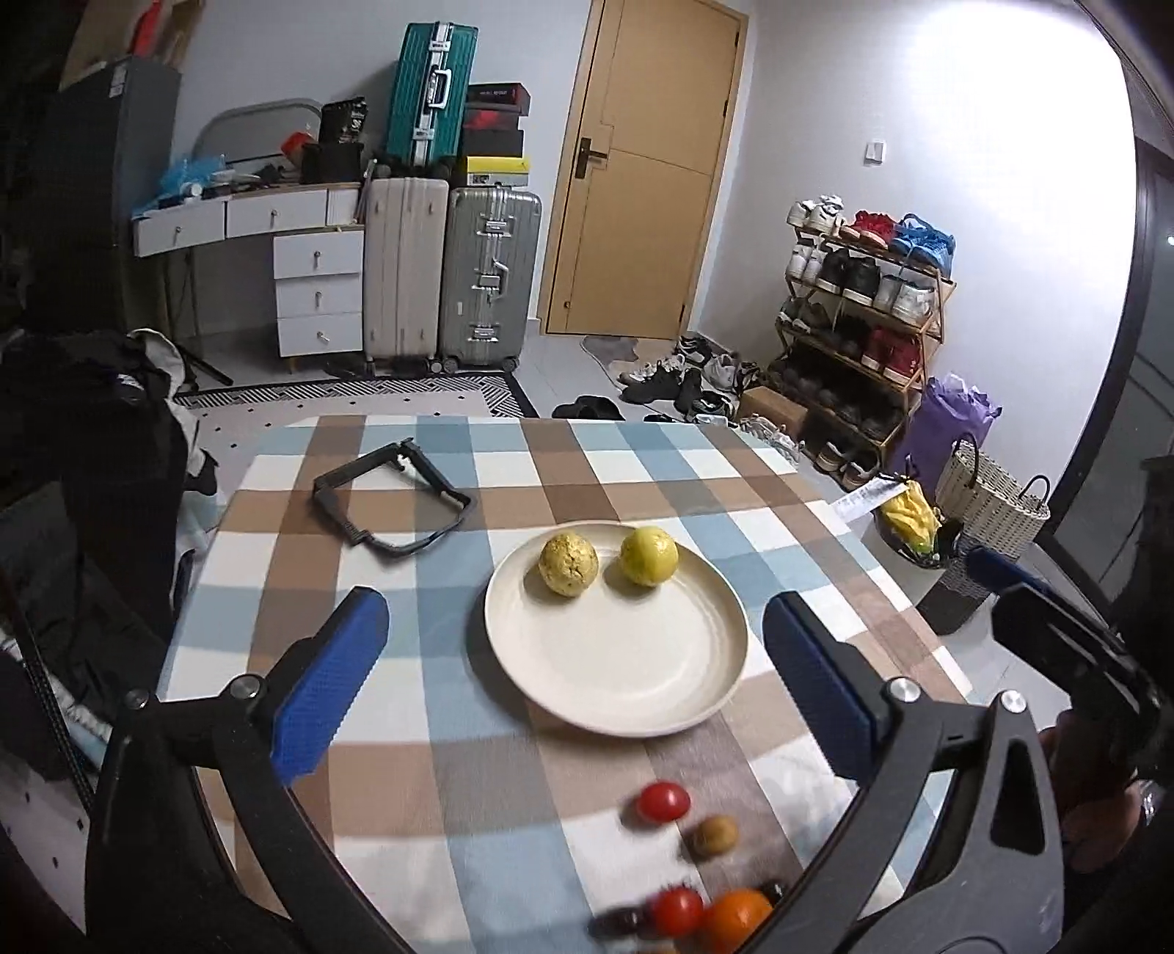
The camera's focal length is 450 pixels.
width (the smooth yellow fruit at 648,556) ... 0.049 m
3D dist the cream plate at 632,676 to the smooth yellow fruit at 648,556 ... 0.096 m
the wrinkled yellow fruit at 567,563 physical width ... 0.046 m
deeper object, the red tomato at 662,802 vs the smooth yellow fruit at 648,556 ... the smooth yellow fruit
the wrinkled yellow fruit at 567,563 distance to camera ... 0.327 m
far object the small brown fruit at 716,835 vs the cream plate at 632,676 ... the cream plate
